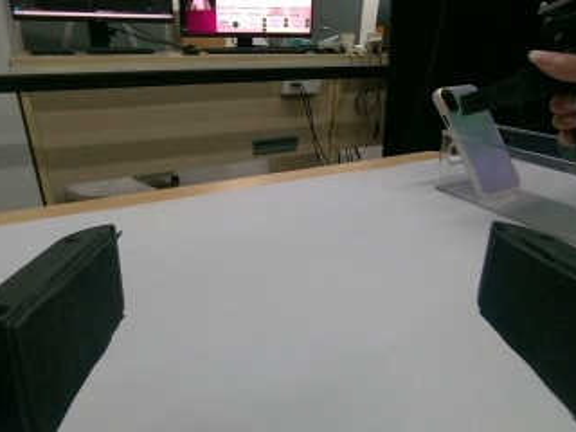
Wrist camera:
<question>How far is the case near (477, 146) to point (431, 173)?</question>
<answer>around 12.1 cm</answer>
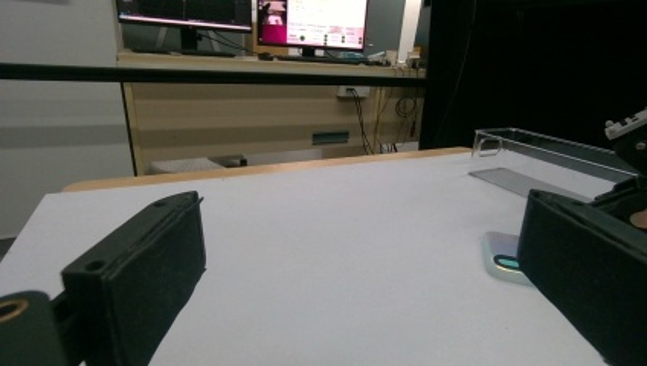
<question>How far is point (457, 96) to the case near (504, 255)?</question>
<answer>around 136.4 cm</answer>
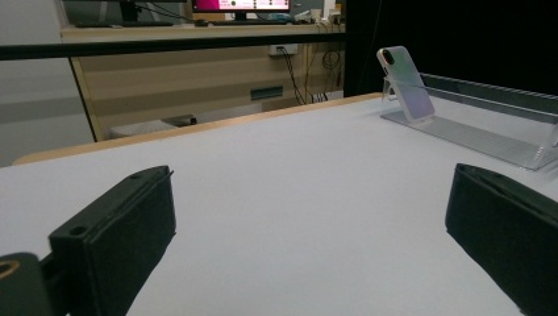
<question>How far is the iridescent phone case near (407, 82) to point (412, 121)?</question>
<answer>around 7.9 cm</answer>
